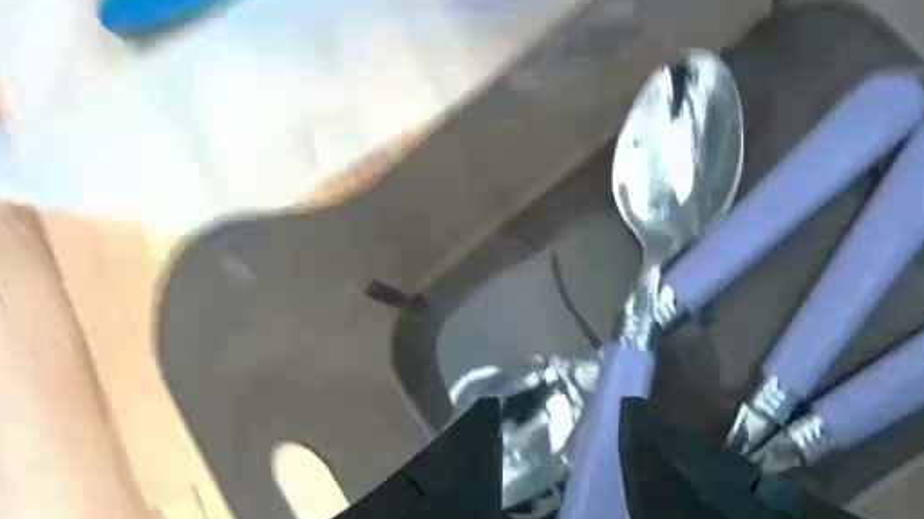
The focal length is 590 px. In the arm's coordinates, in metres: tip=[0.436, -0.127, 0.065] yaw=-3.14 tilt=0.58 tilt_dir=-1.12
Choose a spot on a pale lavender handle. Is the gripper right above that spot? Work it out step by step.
Pale lavender handle: at (735, 239)
Where the gripper would land: (601, 415)
Gap right in the picture ~ 0.035 m
Gap up in the picture ~ 0.047 m
Picture right, in the arm's axes = (cos(yaw), sin(yaw)) = (cos(-3.14), sin(-3.14)) = (-1.000, -0.002)
Picture up, in the arm's axes = (-sin(yaw), cos(yaw)) = (0.002, -1.000)
Move = gap right * picture right + gap up * picture up = 0.035 * (-1.000, -0.002) + 0.047 * (0.002, -1.000) = (-0.035, -0.047) m
Target = tip + move = (0.436, -0.127) + (-0.035, -0.047) = (0.401, -0.174) m
Length of the move = sqrt((-0.035)**2 + (-0.047)**2) = 0.059 m
Lined up (within 0.02 m)? 0.059 >= 0.02, so no
